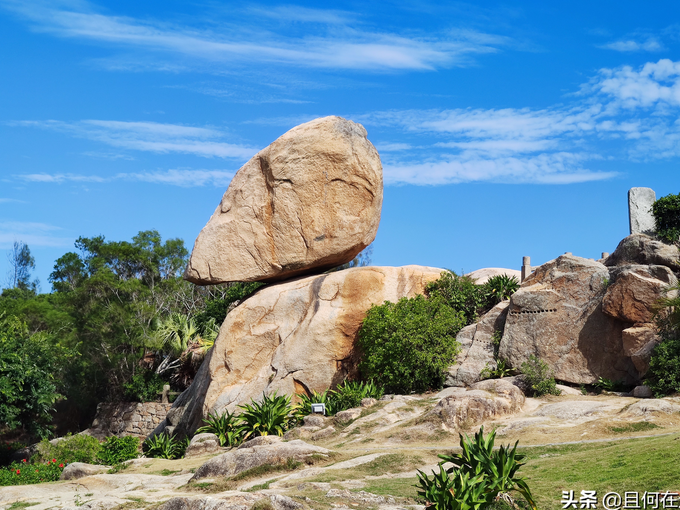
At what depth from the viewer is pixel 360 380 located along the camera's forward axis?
22886mm

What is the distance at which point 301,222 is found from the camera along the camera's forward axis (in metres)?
25.0

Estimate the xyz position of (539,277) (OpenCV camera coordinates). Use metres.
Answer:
(6.61, 0.76, 23.03)

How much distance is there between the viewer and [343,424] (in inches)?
730

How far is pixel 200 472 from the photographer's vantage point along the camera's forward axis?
45.7ft

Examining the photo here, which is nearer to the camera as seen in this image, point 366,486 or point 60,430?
point 366,486

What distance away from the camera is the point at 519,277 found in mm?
28703

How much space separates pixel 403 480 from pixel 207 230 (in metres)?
15.1

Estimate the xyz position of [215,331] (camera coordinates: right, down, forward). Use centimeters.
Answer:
(-605, 372, 3397)

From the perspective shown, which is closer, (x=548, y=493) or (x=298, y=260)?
(x=548, y=493)

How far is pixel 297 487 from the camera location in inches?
446

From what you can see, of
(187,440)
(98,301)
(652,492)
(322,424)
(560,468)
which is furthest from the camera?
(98,301)

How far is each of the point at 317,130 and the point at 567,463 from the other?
50.0 ft

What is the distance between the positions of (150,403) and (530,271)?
19507 millimetres

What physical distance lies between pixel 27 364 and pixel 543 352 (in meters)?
17.5

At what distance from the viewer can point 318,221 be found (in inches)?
982

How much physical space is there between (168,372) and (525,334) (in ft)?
67.6

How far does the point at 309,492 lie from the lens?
1092 cm

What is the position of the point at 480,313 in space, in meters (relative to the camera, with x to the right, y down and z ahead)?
(5.01, 2.09, 24.82)

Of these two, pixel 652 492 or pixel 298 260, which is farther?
pixel 298 260

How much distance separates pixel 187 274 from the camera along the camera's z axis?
83.3ft

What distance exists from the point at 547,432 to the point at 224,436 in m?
8.95

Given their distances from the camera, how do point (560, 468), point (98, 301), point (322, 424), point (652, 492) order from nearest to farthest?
point (652, 492), point (560, 468), point (322, 424), point (98, 301)
